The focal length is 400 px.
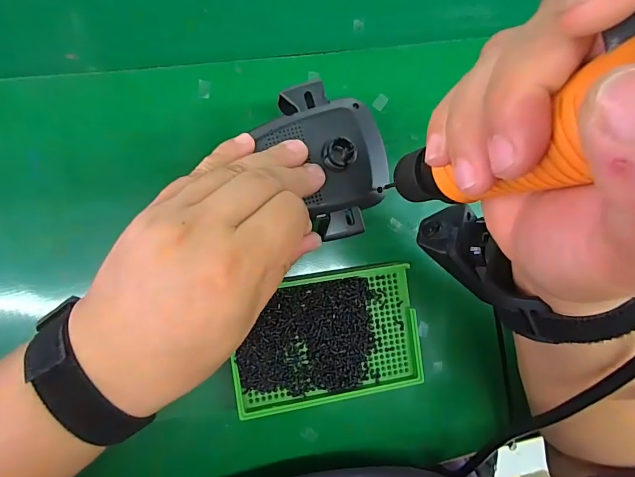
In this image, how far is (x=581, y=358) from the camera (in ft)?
0.638

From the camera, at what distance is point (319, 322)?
28.4cm

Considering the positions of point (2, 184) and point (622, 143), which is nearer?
point (622, 143)

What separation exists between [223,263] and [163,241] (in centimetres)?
2.8

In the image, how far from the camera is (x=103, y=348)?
0.573 ft

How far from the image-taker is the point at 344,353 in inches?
11.12

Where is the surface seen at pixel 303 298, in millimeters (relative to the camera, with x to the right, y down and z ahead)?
(-10, 44, 284)

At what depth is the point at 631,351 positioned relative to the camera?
176mm

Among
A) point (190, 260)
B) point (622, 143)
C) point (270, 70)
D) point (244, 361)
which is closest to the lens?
point (622, 143)

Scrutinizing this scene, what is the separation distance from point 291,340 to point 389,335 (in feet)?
0.246

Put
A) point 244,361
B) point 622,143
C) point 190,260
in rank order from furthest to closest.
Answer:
point 244,361 → point 190,260 → point 622,143

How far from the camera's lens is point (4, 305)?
27.4cm

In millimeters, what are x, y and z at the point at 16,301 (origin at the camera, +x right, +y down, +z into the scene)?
(-210, 44, 276)

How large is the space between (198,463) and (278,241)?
210mm

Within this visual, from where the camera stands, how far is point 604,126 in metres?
0.087

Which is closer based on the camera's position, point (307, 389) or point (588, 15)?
point (588, 15)

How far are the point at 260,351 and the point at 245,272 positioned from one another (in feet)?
0.397

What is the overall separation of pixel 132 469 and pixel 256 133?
247 millimetres

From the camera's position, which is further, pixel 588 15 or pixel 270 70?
pixel 270 70

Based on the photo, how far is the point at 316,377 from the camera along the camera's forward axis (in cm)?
28.6

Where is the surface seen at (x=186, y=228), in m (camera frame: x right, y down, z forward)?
(-0.056, -0.004, 0.171)

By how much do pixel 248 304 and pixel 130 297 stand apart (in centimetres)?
5.1

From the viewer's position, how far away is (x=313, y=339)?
28.3cm
